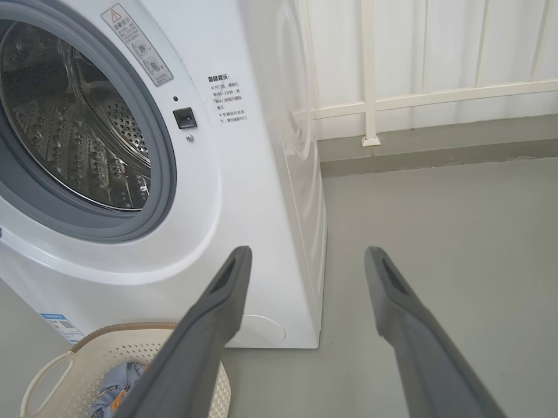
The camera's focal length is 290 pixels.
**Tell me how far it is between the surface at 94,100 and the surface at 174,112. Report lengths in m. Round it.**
0.45

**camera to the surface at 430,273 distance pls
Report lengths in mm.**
620

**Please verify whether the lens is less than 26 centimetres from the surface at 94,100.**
no

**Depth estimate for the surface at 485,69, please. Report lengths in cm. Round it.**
92

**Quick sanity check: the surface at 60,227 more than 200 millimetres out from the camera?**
yes

